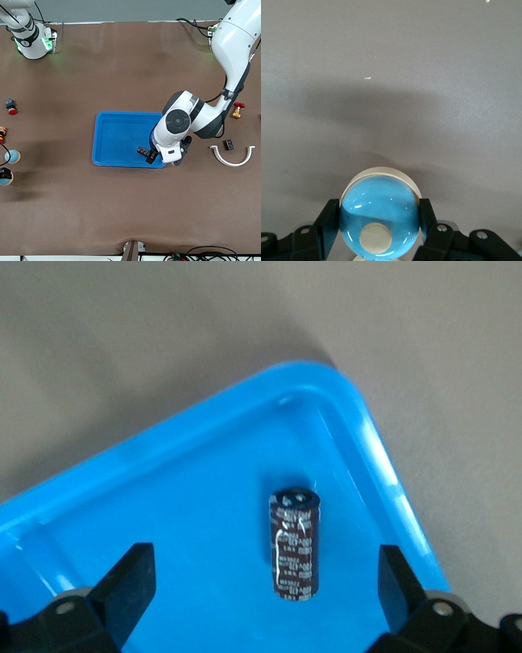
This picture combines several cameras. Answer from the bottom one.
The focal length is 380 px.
The longest visible dimension of the capacitor at x=295, y=544 is 7 centimetres.
The estimated width of the capacitor at x=295, y=544 is 3 centimetres.
From where the picture was taken, the tray at x=170, y=506 is about 24 centimetres away.
From where the picture was taken, the capacitor at x=295, y=544 is about 21 centimetres away.
